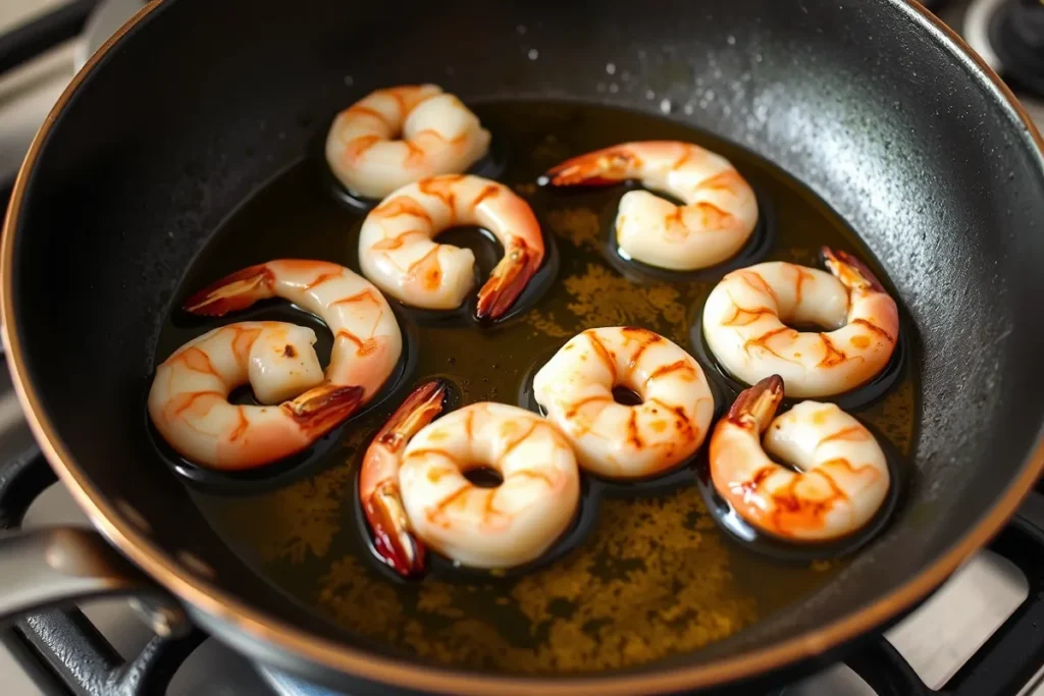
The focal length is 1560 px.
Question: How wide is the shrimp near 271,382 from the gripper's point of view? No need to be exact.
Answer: About 4 cm

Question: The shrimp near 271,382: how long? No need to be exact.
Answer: About 6 cm

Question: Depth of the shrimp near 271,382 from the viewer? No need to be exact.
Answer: About 42 cm

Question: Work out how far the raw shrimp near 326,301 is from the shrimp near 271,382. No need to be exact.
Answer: About 3 cm

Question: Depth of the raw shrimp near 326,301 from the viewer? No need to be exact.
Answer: About 44 cm

